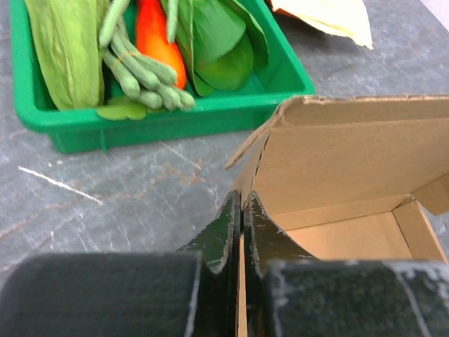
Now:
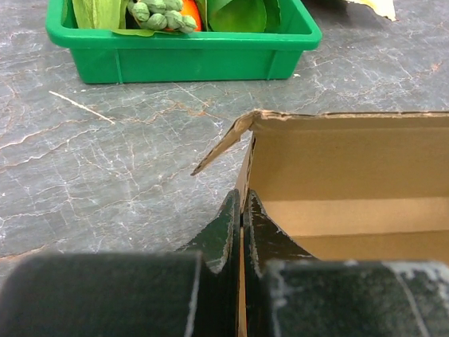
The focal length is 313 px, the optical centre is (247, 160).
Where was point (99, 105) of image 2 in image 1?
[81, 181]
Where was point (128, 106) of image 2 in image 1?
[114, 178]
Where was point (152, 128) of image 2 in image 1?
[145, 205]
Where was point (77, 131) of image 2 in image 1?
[61, 219]
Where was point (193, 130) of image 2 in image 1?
[188, 201]
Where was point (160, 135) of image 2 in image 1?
[154, 213]
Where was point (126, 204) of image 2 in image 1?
hidden
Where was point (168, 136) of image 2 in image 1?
[163, 213]
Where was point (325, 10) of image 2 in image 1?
[303, 33]
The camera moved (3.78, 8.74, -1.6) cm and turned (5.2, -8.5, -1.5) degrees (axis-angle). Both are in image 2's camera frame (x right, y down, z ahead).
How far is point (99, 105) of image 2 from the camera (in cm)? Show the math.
Same point in image 1: (81, 181)
Lens distortion: small
Corrected for the turn = (81, 181) rotated by (-5.2, 8.5, 1.5) degrees = (135, 204)
Shift in y = 204 − 105 = 99 px
Pixels from centre = 204 − 160 = 44 px
Depth = (focal length × move down − pixels from centre × move ahead) ÷ shift = (313 × 8.74 − 44 × (-1.6)) ÷ 99 = (2735.62 − (-70.4)) ÷ 99 = 2806.02 ÷ 99 = 28.3 cm
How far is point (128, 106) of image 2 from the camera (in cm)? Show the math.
Same point in image 1: (114, 178)
Lens distortion: small
Corrected for the turn = (114, 178) rotated by (-5.2, 8.5, 1.5) degrees = (164, 202)
Shift in y = 202 − 106 = 96 px
Pixels from centre = 202 − 160 = 42 px
Depth = (focal length × move down − pixels from centre × move ahead) ÷ shift = (313 × 8.74 − 42 × (-1.6)) ÷ 96 = (2735.62 − (-67.2)) ÷ 96 = 2802.82 ÷ 96 = 29.2 cm
